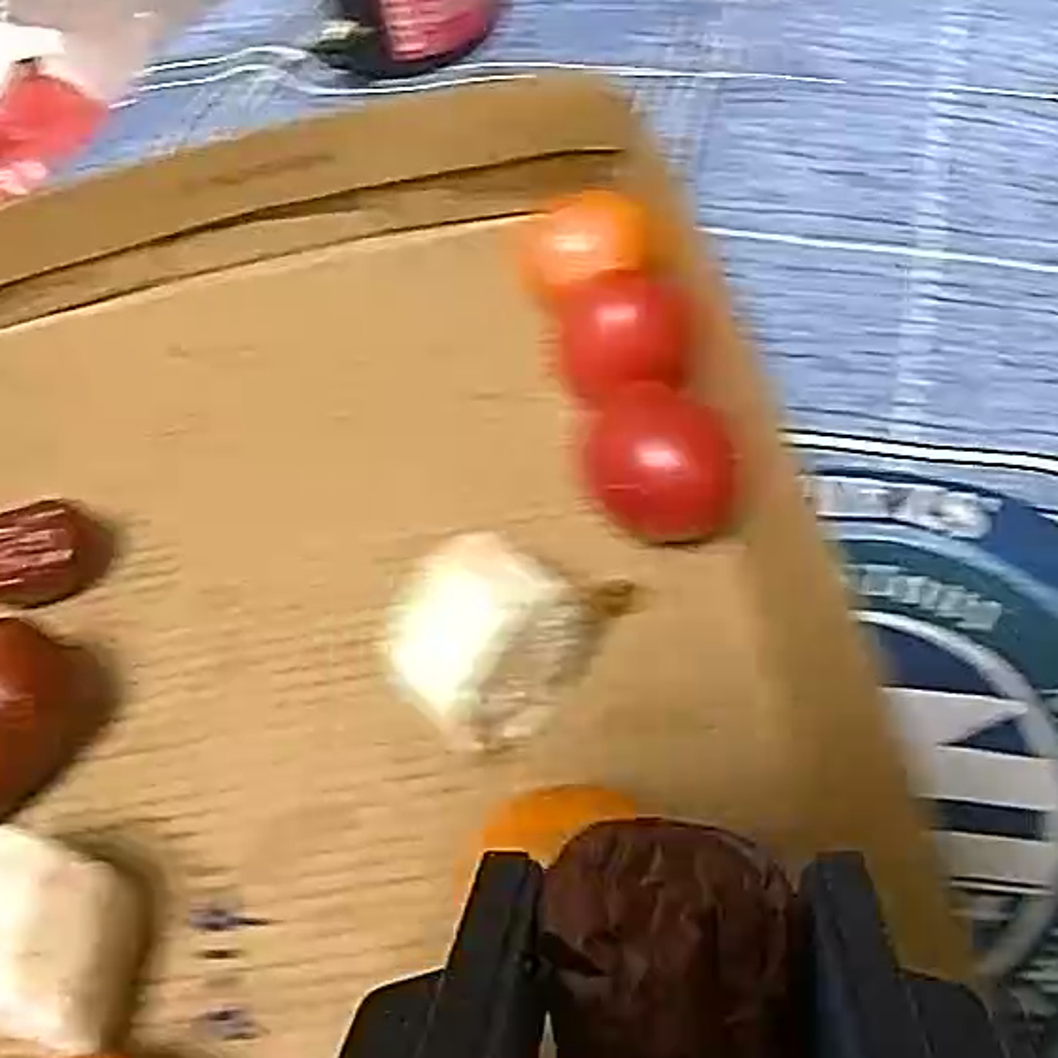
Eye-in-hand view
In image terms, the vertical direction the orange tomato near <584, 238> must move to reach the dark wrinkled date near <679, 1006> is down.
toward the dark wrinkled date, the camera-relative depth direction for the orange tomato near <584, 238>: closer
The side of the image the orange tomato near <584, 238> must move toward to reach the shallow cardboard tray near <278, 350> is the left.
